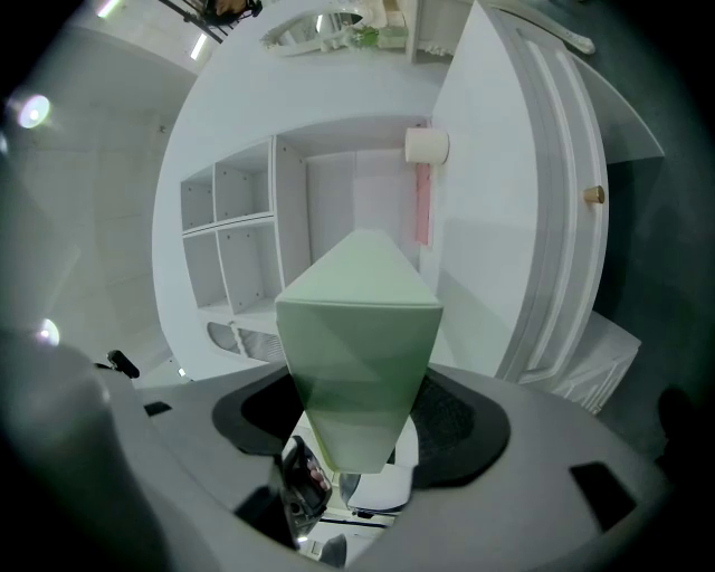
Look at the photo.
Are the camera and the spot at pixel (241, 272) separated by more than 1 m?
No
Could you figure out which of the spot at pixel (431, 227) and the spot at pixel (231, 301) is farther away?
The spot at pixel (231, 301)
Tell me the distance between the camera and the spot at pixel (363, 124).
Approx. 0.426 m
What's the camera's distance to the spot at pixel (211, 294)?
Approx. 0.799 m
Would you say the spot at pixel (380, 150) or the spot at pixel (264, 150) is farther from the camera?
The spot at pixel (380, 150)
